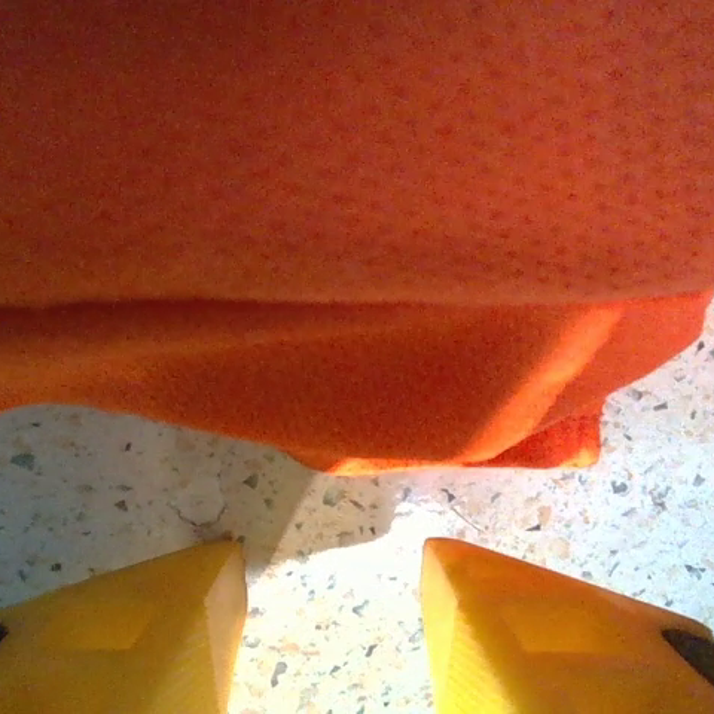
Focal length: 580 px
Q: For the gripper to line up with the orange cloth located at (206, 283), what vertical move in the gripper frame is needed?
(A) up: 4.8 cm
(B) down: 4.8 cm
A: A
Q: What's the depth to the orange cloth?
(A) 12.6 cm
(B) 7.1 cm
A: B
Q: Left/right offset of the orange cloth with respect to the end effector?
A: Left: 1.6 cm.
